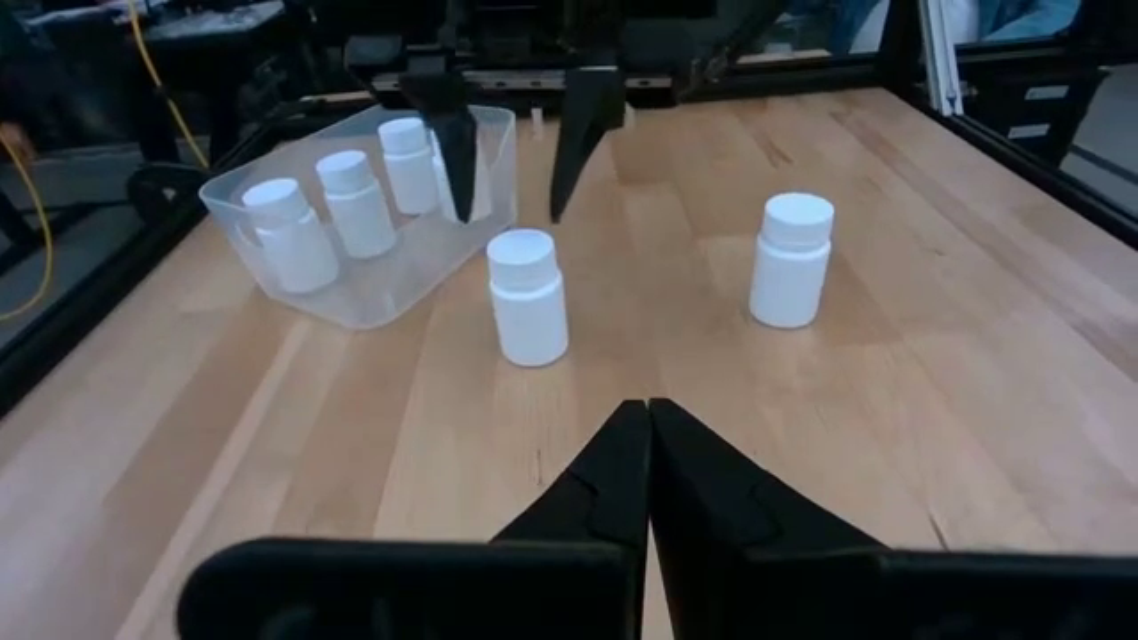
Q1. I'd like to know the width of the round white cap near [520, 251]. Measure in centimetres. Round it.
A1. My estimate is 3 centimetres.

Q2. Tell me the distance between the camera and the round white cap near [520, 251]. Measure in centimetres. Round it.
A2. It's roughly 30 centimetres from the lens.

